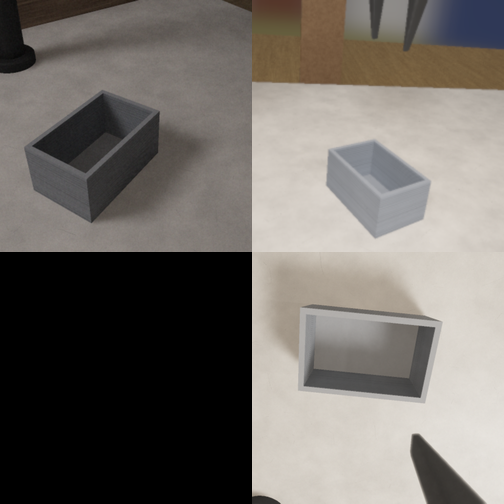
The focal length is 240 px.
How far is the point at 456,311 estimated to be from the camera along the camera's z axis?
333mm

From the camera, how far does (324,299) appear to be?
1.028 ft

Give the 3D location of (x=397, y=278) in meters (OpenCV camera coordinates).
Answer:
(0.023, -0.126, 0.313)

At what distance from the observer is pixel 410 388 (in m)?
0.316

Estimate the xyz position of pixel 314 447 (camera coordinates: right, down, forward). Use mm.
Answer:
(-103, 112, 386)

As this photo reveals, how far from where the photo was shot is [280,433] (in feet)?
1.225

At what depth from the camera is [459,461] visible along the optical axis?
413mm

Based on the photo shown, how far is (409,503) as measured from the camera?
1.434ft

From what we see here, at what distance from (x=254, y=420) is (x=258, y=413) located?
0.016 m

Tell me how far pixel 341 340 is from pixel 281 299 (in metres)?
0.095

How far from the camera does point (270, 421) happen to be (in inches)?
14.38

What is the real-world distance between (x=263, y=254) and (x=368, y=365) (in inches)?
7.67

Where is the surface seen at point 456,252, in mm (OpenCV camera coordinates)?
(95, -153, 310)

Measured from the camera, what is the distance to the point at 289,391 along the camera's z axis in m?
0.352

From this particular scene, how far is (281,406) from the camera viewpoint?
0.358m
